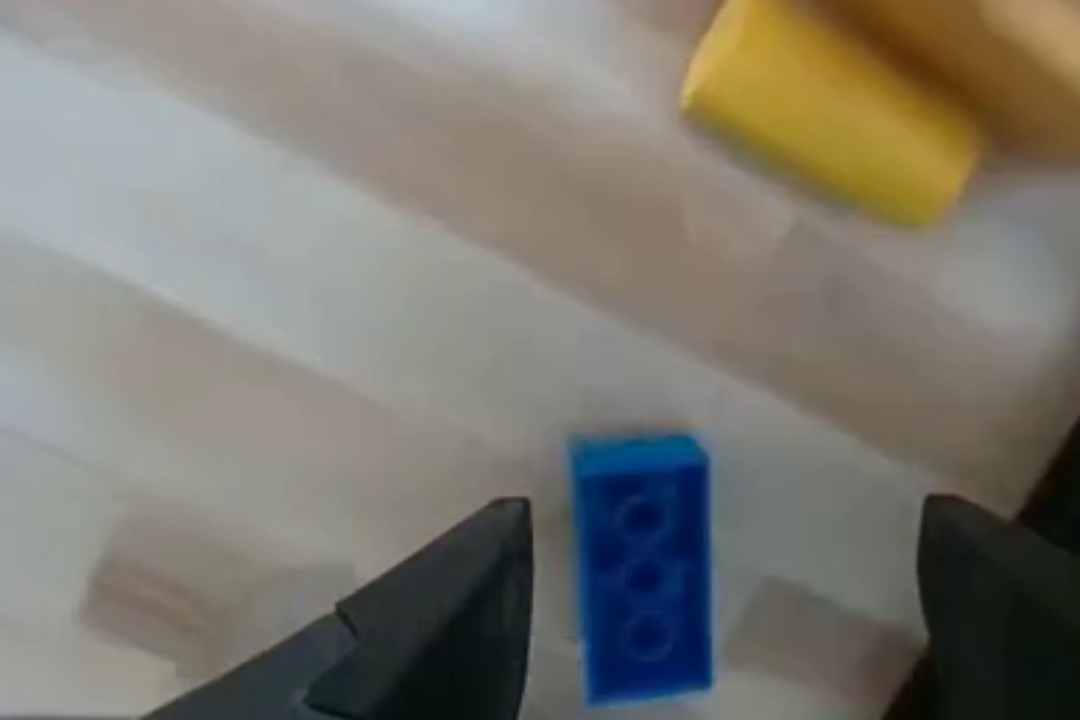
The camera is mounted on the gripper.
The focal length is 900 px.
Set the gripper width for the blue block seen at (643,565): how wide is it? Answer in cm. 3.3
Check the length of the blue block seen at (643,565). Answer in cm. 6.9
